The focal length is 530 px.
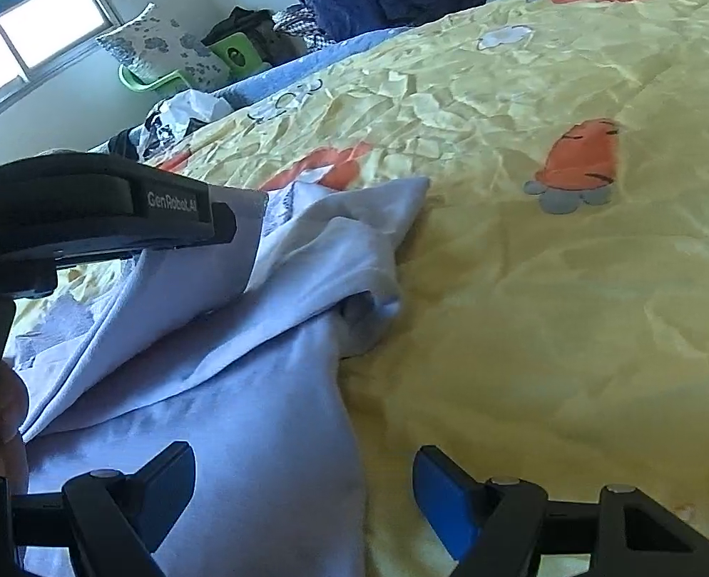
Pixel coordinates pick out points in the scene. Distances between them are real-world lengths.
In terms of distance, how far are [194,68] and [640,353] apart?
7.503 feet

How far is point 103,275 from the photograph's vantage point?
1.518 ft

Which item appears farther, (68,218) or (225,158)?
(225,158)

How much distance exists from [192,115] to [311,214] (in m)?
0.661

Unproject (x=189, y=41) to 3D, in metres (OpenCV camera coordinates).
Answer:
(-0.719, -1.133, 2.141)

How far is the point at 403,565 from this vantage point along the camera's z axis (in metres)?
0.137

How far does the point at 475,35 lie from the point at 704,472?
0.539m

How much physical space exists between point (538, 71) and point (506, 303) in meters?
0.272

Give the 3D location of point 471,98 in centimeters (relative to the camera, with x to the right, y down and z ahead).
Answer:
(9.4, -14.9, 39.3)

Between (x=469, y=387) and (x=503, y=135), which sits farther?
(x=503, y=135)

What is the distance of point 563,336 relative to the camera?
0.593 feet

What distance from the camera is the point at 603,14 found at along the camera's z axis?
1.466 feet

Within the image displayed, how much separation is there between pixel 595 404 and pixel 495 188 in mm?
153

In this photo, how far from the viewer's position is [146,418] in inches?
9.57

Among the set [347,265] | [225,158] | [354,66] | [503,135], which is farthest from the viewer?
[354,66]

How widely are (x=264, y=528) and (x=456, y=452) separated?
0.070 metres

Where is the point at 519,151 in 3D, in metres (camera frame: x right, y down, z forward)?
(0.099, -0.082, 0.299)

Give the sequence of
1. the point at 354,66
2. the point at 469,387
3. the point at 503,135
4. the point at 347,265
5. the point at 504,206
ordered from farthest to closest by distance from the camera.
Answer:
the point at 354,66 → the point at 503,135 → the point at 504,206 → the point at 347,265 → the point at 469,387

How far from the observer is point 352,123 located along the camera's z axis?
0.464m

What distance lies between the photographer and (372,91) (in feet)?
1.750

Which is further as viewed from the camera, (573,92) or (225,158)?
(225,158)

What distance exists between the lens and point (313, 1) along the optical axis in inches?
57.83

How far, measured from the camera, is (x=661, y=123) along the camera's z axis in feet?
0.843
